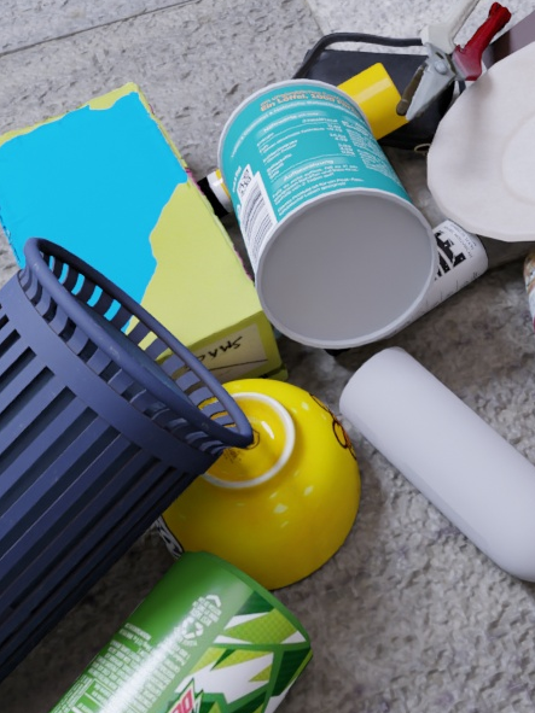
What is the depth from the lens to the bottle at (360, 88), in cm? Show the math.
Opposite edges: (207, 200), (398, 89)
Actual size parallel to the image plane ≈ 14.5 cm
Apparent size = sqrt((398 - 207)^2 + (200 - 89)^2) = 221 px
Focal length ≈ 1110 px
Depth = focal length * actual size / apparent size = 1110 * 14.5 / 221 = 72.8 cm
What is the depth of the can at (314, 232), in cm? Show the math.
Opposite edges: (290, 79), (368, 344)
Actual size parallel to the image plane ≈ 16.1 cm
Apparent size = sqrt((368 - 290)^2 + (344 - 79)^2) = 276 px
Depth = focal length * actual size / apparent size = 1110 * 16.1 / 276 = 64.8 cm
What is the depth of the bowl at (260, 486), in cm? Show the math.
Opposite edges: (317, 398), (236, 567)
Actual size parallel to the image plane ≈ 10.2 cm
Apparent size = sqrt((317 - 236)^2 + (567 - 398)^2) = 187 px
Depth = focal length * actual size / apparent size = 1110 * 10.2 / 187 = 60.5 cm
